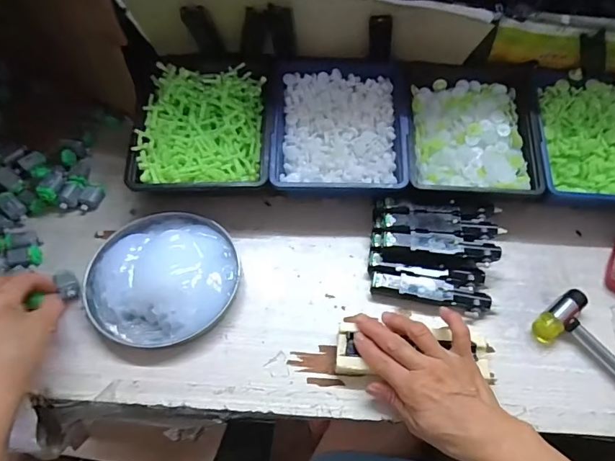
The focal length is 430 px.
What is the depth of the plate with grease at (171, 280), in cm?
42.5
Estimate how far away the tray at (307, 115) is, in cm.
46.9
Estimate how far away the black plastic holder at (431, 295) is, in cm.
43.2
